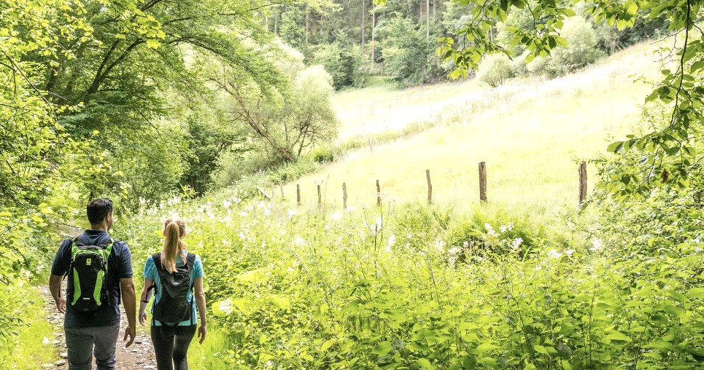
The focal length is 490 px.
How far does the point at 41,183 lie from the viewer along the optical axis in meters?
6.77

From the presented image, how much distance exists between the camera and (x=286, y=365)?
4729 mm

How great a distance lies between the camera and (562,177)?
17.8m

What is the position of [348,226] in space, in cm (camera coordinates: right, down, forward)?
(-9, 75, 892)

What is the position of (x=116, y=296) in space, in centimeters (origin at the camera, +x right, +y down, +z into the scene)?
(-220, 104, 436)

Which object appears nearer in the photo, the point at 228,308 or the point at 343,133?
the point at 228,308

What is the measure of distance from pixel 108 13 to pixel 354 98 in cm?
5757

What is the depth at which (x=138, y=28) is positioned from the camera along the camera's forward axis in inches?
185

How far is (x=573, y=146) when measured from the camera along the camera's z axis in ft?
70.5

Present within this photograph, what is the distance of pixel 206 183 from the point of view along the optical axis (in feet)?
101

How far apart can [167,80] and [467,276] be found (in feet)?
43.1

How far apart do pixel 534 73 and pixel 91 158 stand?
42987 millimetres

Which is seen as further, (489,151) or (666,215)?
(489,151)

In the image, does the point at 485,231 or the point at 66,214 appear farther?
the point at 485,231

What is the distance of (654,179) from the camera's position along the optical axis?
4302 millimetres

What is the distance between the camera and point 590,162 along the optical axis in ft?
28.1

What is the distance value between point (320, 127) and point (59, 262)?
105 ft

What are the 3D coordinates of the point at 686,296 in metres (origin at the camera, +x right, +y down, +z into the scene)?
(2.00, 0.67, 3.14)

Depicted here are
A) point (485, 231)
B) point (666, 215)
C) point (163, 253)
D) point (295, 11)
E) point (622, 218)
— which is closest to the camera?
point (163, 253)

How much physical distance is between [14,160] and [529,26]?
623cm

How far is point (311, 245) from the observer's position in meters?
6.81

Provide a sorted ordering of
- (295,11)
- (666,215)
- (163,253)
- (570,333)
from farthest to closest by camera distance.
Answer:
(295,11)
(666,215)
(163,253)
(570,333)

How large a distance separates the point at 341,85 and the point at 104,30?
6573cm
